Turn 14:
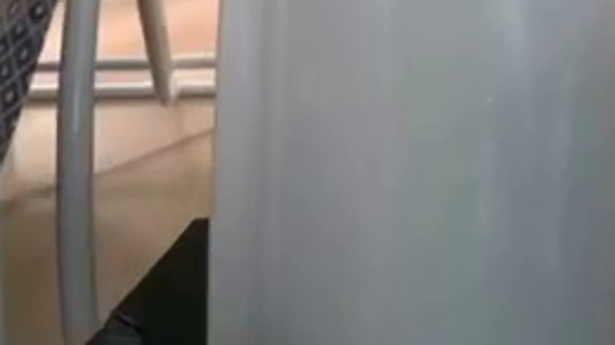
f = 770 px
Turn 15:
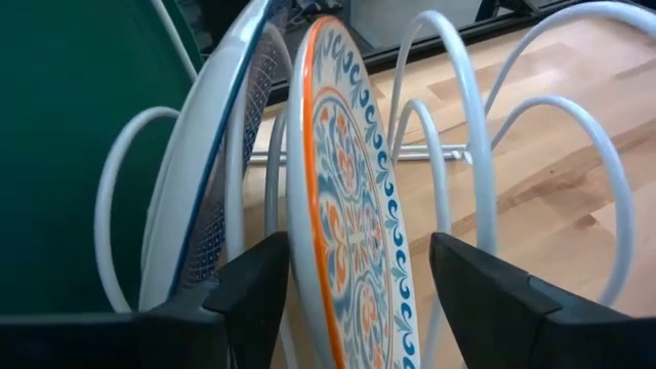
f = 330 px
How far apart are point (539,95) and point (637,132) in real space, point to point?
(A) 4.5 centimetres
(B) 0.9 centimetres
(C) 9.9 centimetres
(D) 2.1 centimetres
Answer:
(C)
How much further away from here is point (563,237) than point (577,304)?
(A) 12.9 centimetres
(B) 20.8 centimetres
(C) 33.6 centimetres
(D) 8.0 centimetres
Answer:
(B)
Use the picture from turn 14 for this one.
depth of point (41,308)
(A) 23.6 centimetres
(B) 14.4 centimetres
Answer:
(A)
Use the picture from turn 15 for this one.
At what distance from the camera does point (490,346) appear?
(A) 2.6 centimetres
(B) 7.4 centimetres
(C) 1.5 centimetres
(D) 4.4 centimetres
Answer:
(B)
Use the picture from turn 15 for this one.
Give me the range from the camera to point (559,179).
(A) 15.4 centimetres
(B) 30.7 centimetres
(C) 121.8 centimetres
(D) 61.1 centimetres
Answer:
(B)
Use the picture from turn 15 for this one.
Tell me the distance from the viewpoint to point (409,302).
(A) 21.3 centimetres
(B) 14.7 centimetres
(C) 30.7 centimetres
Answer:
(A)
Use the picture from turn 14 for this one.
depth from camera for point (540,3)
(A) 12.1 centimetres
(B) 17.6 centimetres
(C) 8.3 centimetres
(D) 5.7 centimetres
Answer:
(D)
